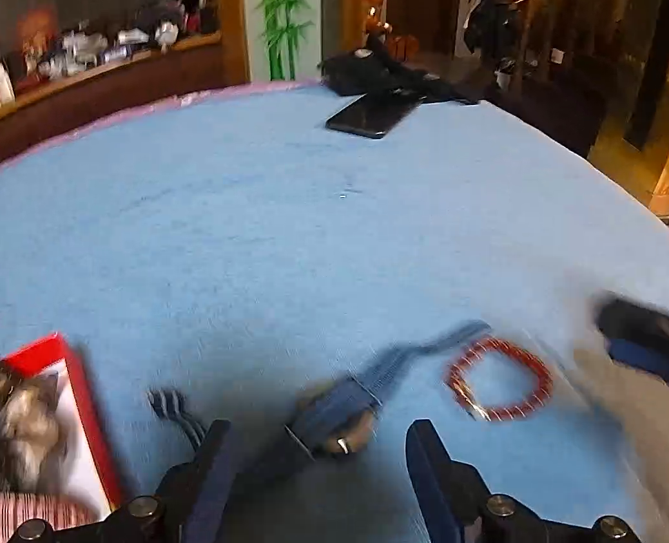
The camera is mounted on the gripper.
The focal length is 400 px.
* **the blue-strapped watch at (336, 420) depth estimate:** 18.4 centimetres
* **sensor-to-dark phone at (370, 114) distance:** 49.0 centimetres
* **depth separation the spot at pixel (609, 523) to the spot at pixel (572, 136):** 192.2 centimetres
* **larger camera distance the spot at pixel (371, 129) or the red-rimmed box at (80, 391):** the spot at pixel (371, 129)
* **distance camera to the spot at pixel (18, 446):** 12.9 centimetres
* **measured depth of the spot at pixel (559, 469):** 16.6 centimetres
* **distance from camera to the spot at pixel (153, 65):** 61.7 centimetres
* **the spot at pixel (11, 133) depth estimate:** 54.2 centimetres
